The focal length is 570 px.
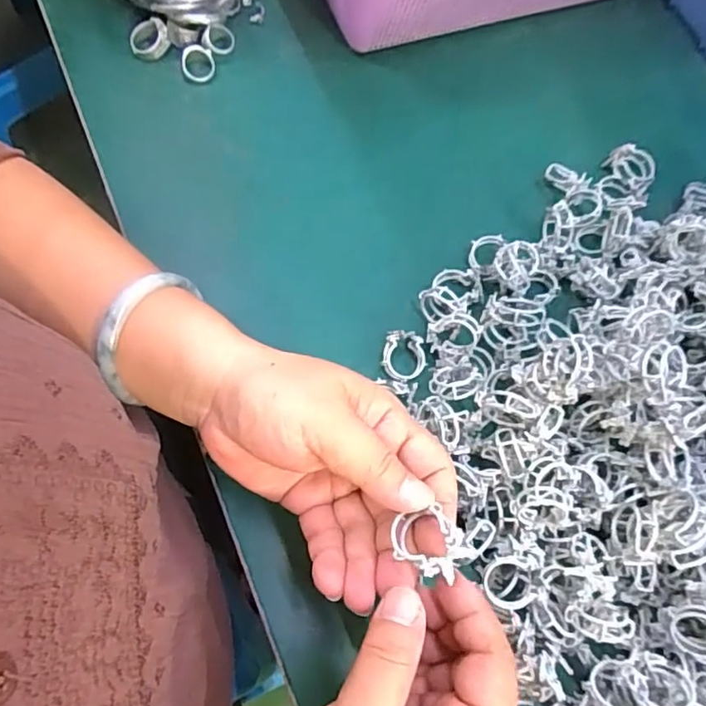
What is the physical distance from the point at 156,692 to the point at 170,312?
0.528 ft

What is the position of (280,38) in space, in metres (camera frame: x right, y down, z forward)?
(-0.059, -0.236, 0.459)

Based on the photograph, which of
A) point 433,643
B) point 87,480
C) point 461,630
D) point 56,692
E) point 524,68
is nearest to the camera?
point 56,692

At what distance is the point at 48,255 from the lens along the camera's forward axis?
269 mm

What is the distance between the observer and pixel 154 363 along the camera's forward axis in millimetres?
249

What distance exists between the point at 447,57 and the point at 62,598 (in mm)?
455

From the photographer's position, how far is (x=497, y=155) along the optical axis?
44.1cm

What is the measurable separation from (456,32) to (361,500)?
386 mm

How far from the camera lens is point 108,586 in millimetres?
187

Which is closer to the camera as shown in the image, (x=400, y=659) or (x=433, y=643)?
(x=400, y=659)

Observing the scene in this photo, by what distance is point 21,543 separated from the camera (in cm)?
16.3

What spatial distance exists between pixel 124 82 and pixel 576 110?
333 mm

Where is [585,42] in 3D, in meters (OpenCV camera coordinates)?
(0.174, -0.235, 0.491)

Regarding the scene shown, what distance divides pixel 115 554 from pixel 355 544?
0.101 metres

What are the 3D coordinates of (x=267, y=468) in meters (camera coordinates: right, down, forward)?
(-0.040, 0.053, 0.251)

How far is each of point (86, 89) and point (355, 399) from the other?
13.18 inches

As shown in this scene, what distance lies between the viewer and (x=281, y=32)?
0.462 m

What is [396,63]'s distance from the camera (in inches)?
18.17

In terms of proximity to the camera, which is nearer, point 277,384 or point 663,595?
point 277,384

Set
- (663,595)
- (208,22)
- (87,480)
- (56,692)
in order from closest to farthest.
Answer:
(56,692)
(87,480)
(663,595)
(208,22)

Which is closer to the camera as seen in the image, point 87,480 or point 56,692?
point 56,692

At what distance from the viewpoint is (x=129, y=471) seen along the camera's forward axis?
8.46 inches

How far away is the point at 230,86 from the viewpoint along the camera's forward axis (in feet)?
1.417
